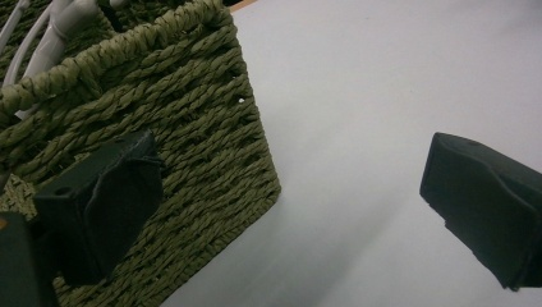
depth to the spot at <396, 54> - 28 cm.
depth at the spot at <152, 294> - 14 cm.
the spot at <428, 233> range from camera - 14 cm.
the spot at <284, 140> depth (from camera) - 22 cm.
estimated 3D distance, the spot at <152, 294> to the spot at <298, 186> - 10 cm.
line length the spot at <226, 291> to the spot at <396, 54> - 27 cm.
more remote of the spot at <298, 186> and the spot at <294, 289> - The spot at <298, 186>.
